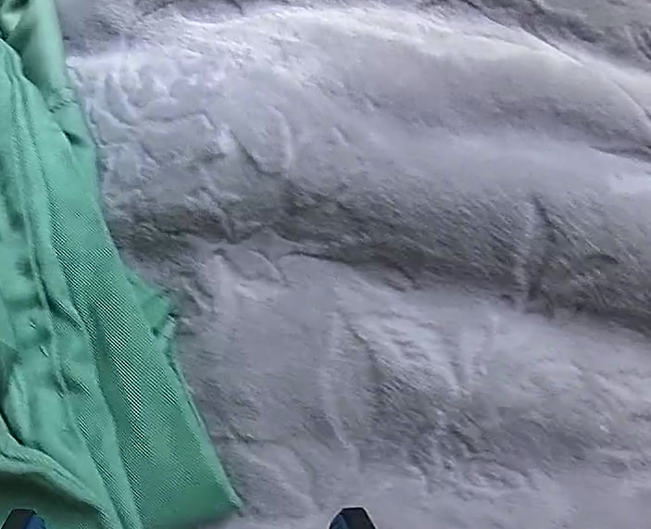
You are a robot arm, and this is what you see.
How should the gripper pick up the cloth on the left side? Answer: Pinch a raised fold and lift gently.
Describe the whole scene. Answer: A soft, fuzzy grey fabric like a plush blanket fills most of the view, with gentle folds running across it. A piece of green fabric with visible seams lies along the left side. Two dark gripper tips show at the bottom edge.
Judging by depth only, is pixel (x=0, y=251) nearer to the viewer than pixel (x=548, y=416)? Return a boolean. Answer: false
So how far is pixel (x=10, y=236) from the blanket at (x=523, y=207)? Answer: 13.8 centimetres
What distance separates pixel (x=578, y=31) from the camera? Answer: 14.8 centimetres
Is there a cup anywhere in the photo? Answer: No, there is no cup in view.
